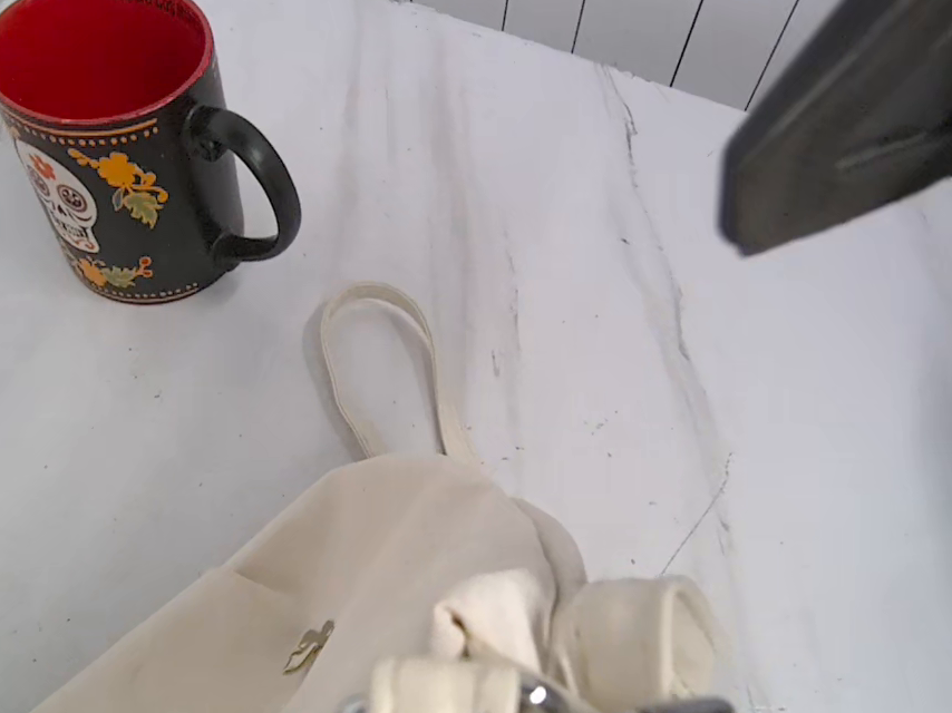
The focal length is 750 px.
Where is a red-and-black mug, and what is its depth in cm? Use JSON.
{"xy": [99, 51], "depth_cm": 37.3}
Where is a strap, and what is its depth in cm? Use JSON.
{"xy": [381, 293], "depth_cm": 41.2}
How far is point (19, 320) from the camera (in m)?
0.39
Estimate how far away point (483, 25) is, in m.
0.58
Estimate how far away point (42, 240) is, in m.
0.42
